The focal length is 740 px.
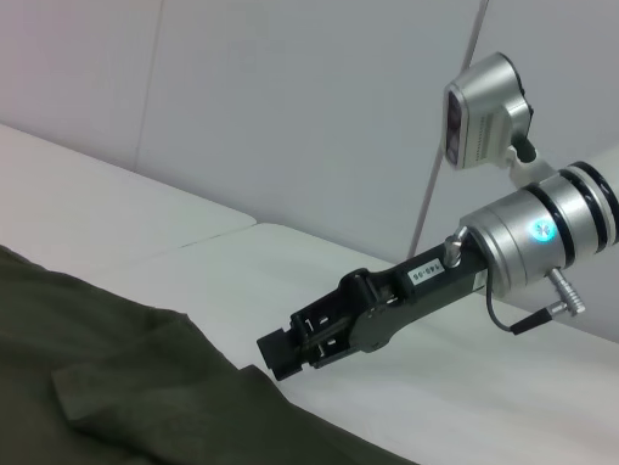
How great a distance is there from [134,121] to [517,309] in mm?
538

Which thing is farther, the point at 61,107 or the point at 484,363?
the point at 61,107

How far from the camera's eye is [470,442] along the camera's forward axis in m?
0.49

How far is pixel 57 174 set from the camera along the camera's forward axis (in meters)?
0.88

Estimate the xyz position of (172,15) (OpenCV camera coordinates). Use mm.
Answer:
(-170, -270, 925)

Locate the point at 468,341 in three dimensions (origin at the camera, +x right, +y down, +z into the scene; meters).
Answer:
(0.143, 0.098, 0.667)

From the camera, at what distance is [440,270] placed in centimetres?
46.0

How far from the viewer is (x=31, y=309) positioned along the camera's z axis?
1.693ft

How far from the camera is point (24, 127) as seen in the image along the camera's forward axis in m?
1.04

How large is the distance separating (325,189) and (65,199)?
292 millimetres

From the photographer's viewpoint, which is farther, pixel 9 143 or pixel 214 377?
pixel 9 143

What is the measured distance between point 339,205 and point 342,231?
3.2cm

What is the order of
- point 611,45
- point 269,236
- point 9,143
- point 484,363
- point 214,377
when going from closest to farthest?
1. point 214,377
2. point 484,363
3. point 611,45
4. point 269,236
5. point 9,143

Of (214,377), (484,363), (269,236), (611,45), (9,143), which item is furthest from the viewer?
(9,143)

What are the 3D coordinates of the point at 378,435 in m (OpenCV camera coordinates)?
(0.044, 0.129, 0.472)

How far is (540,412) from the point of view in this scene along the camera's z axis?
1.837ft

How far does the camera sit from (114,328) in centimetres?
50.9

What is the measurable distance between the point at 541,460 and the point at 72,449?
29.5cm

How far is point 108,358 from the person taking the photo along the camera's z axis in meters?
0.45

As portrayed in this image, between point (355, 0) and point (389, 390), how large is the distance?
0.47 meters

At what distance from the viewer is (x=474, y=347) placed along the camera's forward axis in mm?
656

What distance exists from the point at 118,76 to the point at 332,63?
0.30 meters

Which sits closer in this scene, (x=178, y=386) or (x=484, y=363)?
(x=178, y=386)
